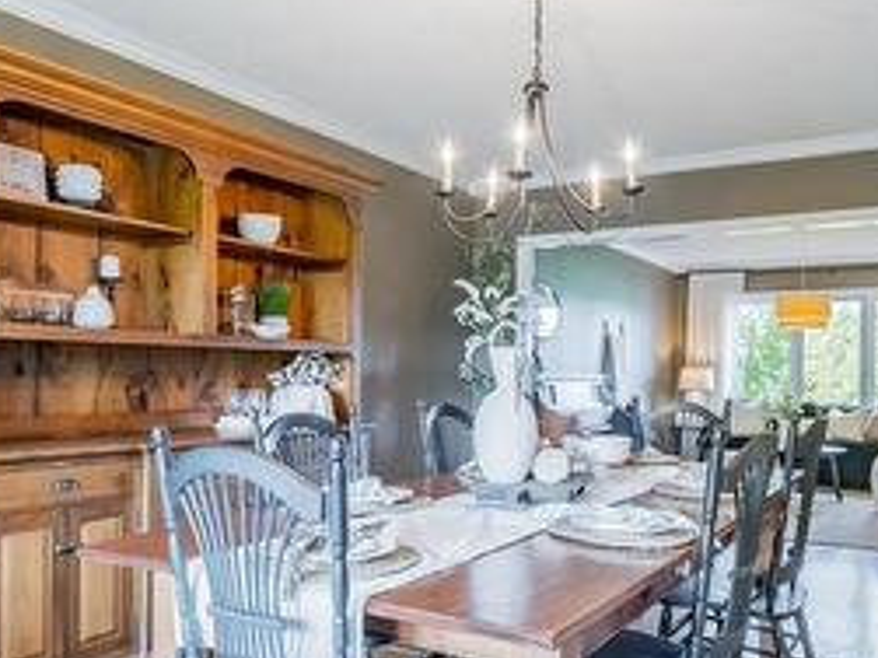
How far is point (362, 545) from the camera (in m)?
1.768
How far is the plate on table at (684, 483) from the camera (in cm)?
283.7
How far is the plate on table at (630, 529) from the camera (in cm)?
200.8
